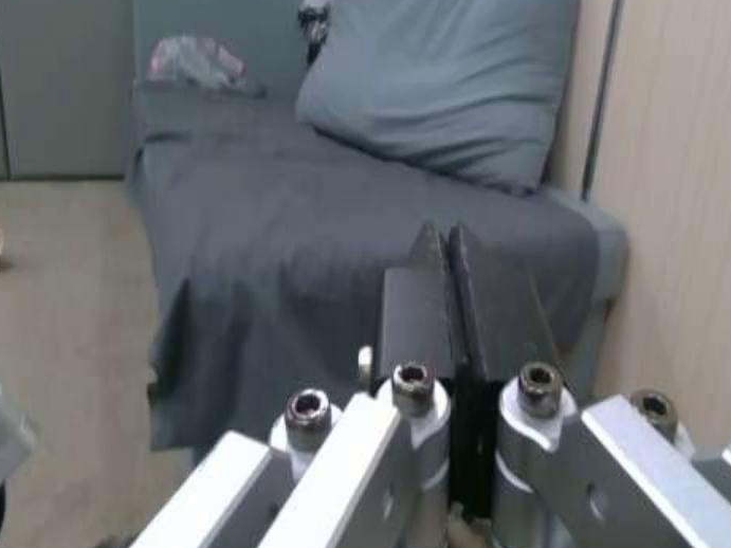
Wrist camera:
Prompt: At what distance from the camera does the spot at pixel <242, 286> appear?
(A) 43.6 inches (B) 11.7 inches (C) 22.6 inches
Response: (C) 22.6 inches

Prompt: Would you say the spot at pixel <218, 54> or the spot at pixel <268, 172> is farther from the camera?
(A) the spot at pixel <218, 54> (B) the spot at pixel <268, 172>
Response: (A) the spot at pixel <218, 54>

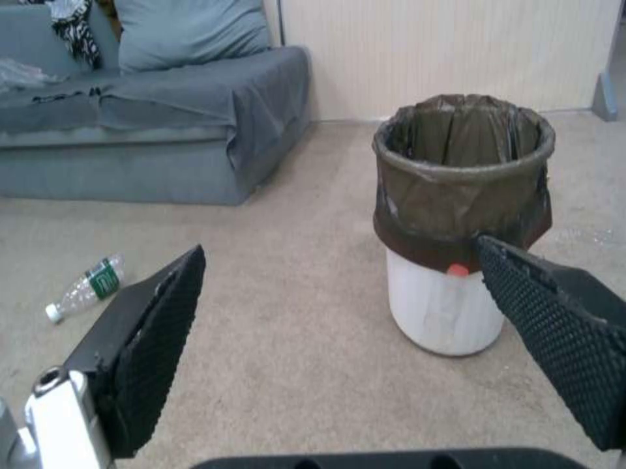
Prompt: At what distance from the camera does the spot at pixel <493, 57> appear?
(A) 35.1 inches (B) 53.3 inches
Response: (B) 53.3 inches

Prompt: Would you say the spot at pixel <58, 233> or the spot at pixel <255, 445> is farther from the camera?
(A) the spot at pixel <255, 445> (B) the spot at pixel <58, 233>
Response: (B) the spot at pixel <58, 233>

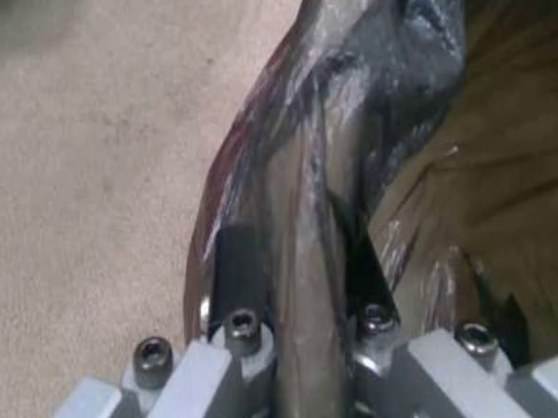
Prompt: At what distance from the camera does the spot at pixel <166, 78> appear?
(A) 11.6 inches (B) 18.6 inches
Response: (B) 18.6 inches

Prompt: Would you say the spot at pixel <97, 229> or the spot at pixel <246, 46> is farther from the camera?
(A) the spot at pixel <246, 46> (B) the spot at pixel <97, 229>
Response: (A) the spot at pixel <246, 46>

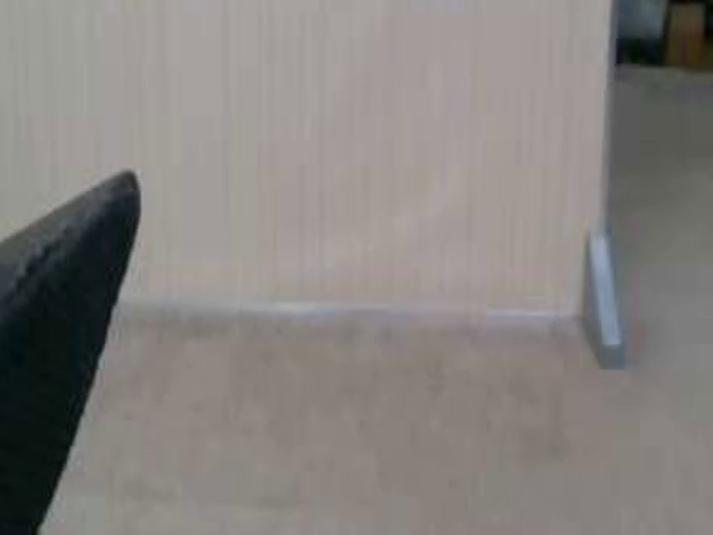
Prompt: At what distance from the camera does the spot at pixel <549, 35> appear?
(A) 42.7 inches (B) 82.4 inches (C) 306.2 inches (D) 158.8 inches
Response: (A) 42.7 inches

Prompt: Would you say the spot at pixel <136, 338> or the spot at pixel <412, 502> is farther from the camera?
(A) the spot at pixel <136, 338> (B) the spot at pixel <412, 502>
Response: (A) the spot at pixel <136, 338>

